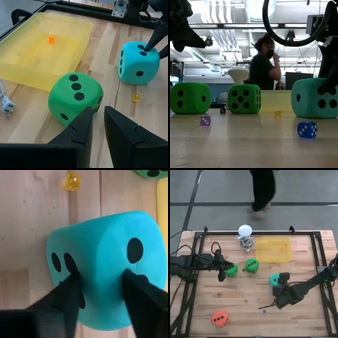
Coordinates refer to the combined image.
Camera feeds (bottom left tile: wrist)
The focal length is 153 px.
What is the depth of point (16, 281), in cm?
11.8
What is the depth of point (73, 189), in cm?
13.7
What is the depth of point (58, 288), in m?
0.076
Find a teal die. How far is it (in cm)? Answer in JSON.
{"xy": [104, 263], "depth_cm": 8.8}
